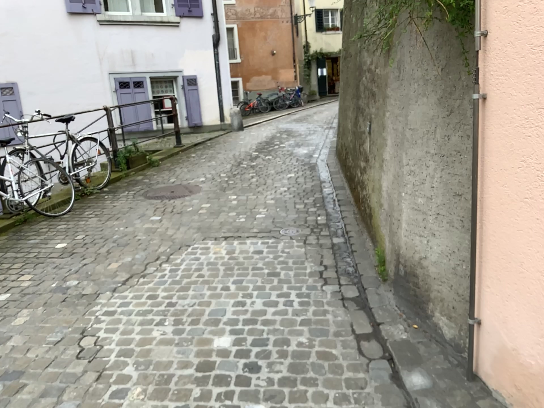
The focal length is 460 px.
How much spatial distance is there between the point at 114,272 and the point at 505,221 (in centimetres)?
273

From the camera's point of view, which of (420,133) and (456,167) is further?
(420,133)

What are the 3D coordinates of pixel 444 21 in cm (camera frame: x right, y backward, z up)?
(80, -206, 83)

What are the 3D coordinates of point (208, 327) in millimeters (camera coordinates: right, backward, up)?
(-338, -2611, -704)

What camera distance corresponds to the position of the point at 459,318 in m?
2.09

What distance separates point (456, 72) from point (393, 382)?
1417 mm

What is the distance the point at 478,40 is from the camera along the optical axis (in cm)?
170

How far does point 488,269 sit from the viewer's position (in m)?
1.81

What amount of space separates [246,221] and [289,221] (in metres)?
0.42

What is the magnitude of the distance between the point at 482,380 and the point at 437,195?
32.9 inches

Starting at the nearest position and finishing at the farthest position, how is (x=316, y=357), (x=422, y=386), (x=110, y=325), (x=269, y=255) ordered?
(x=422, y=386) → (x=316, y=357) → (x=110, y=325) → (x=269, y=255)

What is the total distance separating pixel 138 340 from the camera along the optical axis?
2.52m

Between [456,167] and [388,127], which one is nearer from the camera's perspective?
[456,167]

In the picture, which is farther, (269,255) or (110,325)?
(269,255)

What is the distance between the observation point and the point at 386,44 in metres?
2.01

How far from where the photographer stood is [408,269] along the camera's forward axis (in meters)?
2.49

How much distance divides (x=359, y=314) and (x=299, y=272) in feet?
2.33

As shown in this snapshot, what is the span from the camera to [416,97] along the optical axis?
91.9 inches

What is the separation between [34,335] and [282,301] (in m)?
1.47

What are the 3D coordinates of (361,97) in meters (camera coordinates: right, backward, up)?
(0.82, -4.00, 0.93)

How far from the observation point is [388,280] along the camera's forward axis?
2.82 metres

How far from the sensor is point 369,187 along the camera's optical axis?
3578 millimetres

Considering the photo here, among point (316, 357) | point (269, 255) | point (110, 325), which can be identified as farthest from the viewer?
point (269, 255)
